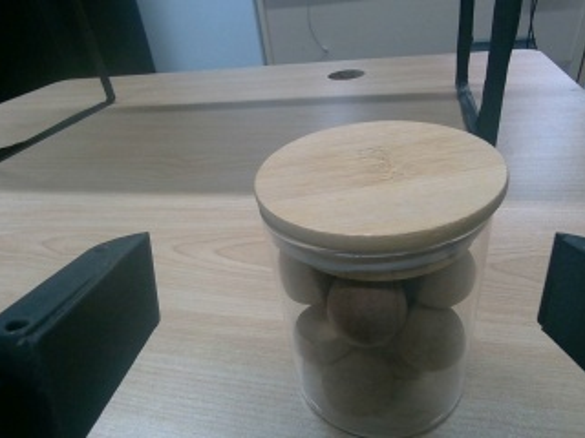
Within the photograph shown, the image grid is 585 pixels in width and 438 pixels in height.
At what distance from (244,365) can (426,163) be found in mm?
108

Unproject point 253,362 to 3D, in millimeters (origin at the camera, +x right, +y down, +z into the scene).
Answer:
(-16, 59, 164)

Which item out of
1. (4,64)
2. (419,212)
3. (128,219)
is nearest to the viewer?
(419,212)

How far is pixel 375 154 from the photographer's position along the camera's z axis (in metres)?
0.12

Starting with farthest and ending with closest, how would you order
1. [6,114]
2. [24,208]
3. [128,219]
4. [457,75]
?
1. [6,114]
2. [457,75]
3. [24,208]
4. [128,219]

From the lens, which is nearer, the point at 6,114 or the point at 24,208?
the point at 24,208

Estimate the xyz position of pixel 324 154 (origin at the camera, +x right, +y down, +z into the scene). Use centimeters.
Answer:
(1.1, -2.1, 12.9)

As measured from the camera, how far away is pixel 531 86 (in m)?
0.41

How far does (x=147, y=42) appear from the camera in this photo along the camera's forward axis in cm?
160.1

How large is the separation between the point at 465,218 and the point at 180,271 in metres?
0.17

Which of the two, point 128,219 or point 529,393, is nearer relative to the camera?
point 529,393

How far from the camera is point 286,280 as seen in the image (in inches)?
4.58

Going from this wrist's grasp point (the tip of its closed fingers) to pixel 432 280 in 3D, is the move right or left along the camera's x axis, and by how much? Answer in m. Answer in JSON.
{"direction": "right", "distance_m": 0.021}

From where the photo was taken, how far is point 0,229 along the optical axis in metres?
0.29

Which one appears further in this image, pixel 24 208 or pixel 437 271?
pixel 24 208

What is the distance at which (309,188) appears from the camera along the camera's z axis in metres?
0.11

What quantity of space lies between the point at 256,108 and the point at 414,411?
397mm

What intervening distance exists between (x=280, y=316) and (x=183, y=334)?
44 mm

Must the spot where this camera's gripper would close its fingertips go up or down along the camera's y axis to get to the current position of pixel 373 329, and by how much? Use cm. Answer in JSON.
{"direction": "down", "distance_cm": 2.3}

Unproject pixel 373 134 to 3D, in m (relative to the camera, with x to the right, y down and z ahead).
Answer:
(0.029, -0.030, 0.137)

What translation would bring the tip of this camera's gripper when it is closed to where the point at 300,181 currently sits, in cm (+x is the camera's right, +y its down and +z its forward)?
(-1.2, -1.7, 0.3)

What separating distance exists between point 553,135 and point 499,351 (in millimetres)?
231

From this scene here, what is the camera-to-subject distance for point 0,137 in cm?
48.6

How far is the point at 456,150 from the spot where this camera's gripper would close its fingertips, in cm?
4.5

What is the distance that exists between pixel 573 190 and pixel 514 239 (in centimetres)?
7.1

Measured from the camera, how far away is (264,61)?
1.70 m

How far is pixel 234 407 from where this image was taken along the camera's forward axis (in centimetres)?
14.8
